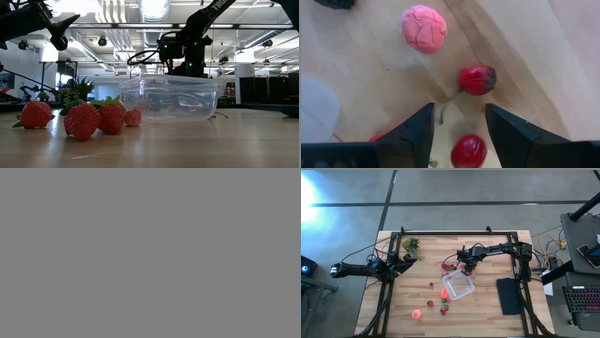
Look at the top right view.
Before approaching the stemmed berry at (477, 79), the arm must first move 0 in to the right and 1 in up.
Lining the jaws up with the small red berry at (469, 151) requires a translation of 0 in to the right and 1 in down.
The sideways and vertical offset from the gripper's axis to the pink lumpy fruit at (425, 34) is 1 in to the left and 2 in up.
